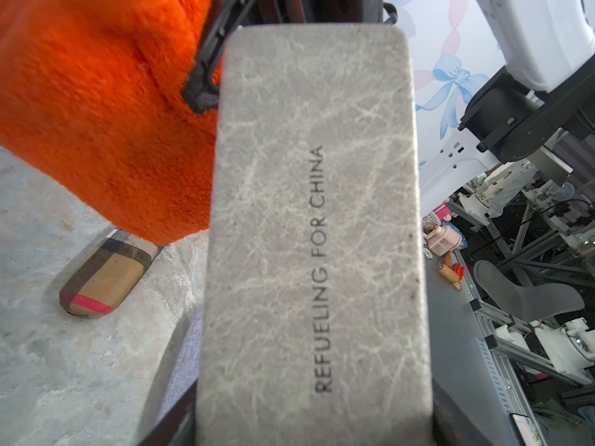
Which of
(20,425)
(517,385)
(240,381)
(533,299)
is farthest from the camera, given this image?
(533,299)

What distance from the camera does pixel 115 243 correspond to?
0.342m

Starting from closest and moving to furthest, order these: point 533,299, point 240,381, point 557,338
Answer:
point 240,381
point 557,338
point 533,299

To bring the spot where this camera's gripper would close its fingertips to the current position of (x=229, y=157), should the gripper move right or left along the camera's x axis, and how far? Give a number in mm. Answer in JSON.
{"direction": "left", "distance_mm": 28}

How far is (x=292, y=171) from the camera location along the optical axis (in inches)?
3.05

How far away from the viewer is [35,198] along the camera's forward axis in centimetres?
37.0

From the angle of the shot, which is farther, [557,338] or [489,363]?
[557,338]

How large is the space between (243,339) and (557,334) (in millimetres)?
1238

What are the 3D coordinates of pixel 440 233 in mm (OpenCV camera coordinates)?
(476, 34, 795)

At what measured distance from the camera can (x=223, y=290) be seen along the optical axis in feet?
0.238

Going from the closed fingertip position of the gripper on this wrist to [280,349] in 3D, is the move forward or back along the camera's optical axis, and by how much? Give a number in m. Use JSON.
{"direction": "back", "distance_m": 0.026}

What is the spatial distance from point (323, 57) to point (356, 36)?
0.012m

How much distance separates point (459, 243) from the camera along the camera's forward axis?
795 millimetres

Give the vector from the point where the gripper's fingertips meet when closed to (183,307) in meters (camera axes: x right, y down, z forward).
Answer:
(-0.168, 0.061, 0.272)

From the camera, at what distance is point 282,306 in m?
0.070

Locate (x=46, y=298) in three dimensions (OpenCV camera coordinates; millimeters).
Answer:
(-287, 81, 308)

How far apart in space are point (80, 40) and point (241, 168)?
75 mm

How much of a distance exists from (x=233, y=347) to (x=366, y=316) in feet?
0.122

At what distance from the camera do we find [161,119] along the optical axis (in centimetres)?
11.9

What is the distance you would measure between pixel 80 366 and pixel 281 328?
335mm

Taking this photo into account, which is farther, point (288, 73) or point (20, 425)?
point (20, 425)

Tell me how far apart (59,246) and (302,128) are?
412 mm

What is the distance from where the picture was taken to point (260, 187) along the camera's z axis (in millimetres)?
78

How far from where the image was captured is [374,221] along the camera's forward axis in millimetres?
72

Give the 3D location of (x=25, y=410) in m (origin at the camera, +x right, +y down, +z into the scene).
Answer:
(-0.252, 0.164, 0.249)

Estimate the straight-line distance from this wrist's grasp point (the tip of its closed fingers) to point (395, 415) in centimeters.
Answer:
3.7
